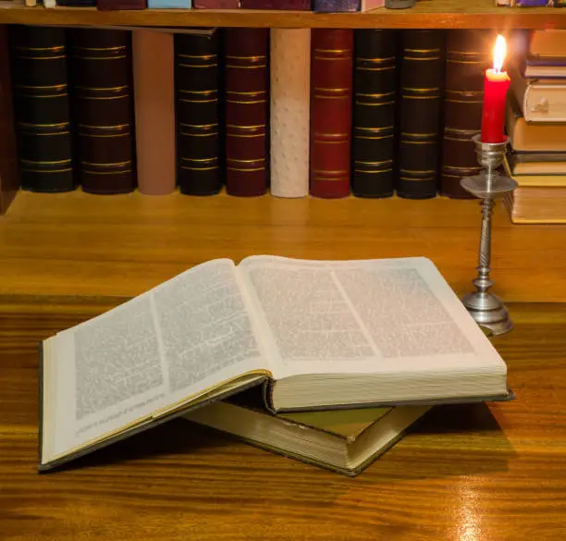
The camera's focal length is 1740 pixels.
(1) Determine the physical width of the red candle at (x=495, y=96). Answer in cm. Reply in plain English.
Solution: From the image, the width of the red candle at (x=495, y=96) is estimated at 1.8 cm.
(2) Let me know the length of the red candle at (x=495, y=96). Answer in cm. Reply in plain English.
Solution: A ruler laid along the red candle at (x=495, y=96) would read about 9.0 cm.
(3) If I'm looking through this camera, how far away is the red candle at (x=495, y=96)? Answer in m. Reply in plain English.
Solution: From the lens, the red candle at (x=495, y=96) is about 1.487 m away.
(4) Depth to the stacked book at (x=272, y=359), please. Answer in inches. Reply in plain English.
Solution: The stacked book at (x=272, y=359) is at a depth of 53.1 in.
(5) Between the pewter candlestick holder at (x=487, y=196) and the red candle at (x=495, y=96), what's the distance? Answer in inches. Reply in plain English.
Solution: Between the pewter candlestick holder at (x=487, y=196) and the red candle at (x=495, y=96), the distance is 3.5 in.
